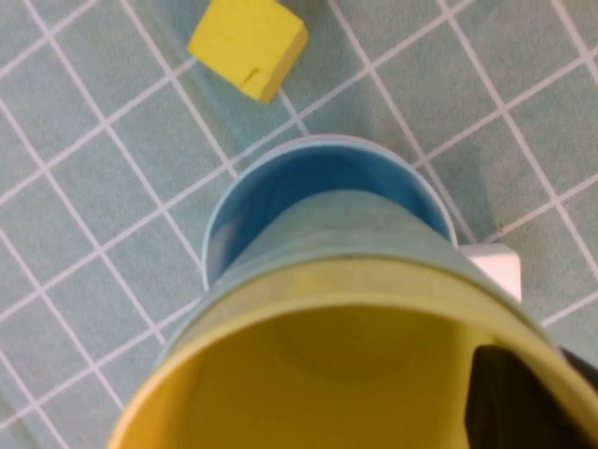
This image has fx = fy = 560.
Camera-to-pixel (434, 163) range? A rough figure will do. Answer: around 256 mm
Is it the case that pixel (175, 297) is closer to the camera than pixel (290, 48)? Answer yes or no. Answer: no
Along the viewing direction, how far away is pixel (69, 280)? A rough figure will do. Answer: around 285 mm
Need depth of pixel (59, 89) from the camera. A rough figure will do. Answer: around 269 mm
